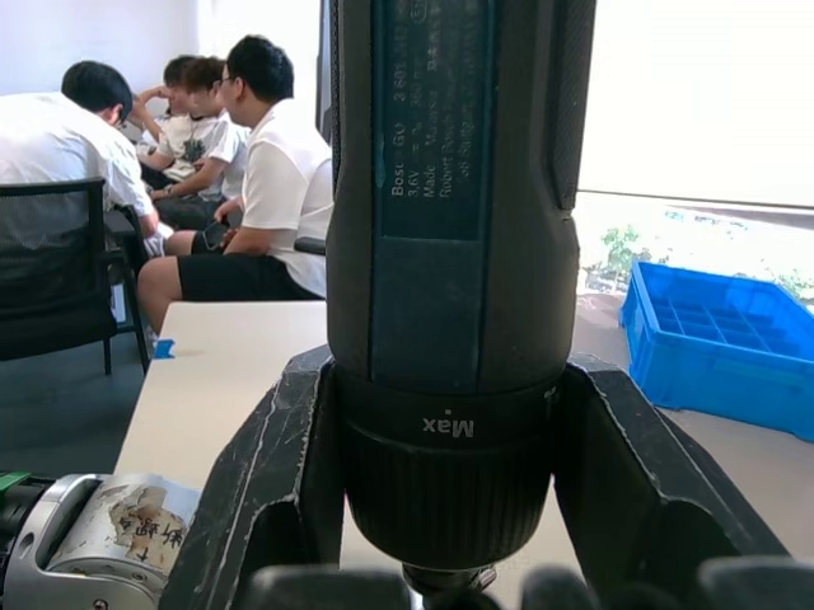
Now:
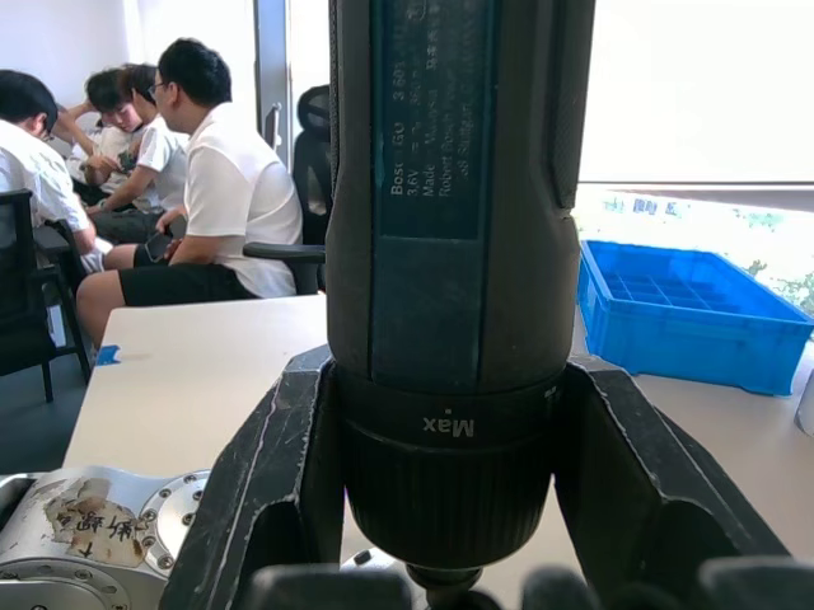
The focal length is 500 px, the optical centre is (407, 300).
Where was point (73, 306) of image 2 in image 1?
[134, 287]
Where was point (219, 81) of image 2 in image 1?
[282, 78]
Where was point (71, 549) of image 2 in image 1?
[130, 552]
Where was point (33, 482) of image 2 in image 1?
[100, 483]
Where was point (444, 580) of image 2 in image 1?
on the gripper
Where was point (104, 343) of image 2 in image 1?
[161, 337]
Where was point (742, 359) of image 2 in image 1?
[796, 404]
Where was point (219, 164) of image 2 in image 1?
[277, 159]
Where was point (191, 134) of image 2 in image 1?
[253, 128]
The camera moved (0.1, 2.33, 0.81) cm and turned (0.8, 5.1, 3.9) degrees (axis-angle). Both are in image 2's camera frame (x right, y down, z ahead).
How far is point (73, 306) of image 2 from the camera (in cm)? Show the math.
Same point in image 1: (134, 287)
Lens distortion: small
Without the rotation = (134, 287) rotated by (-0.8, -5.1, -3.9) degrees = (73, 315)
Disparity in y = 315 - 306 = 9 px, too small to triangulate
Estimated depth ≈ 132.4 cm
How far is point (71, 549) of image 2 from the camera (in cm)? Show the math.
Same point in image 1: (130, 552)
Lens distortion: small
Without the rotation = (130, 552) rotated by (-0.8, -5.1, -3.9) degrees = (86, 596)
Disparity in y = 596 - 549 = 47 px
Pixels from centre = 596 - 300 = 296 px
Depth = (focal length * move down - pixels from centre * move ahead) / disparity = (500 * 2.33 - 296 * 0.81) / 47 = (1165 - 239.76) / 47 = 925.24 / 47 = 19.7 cm
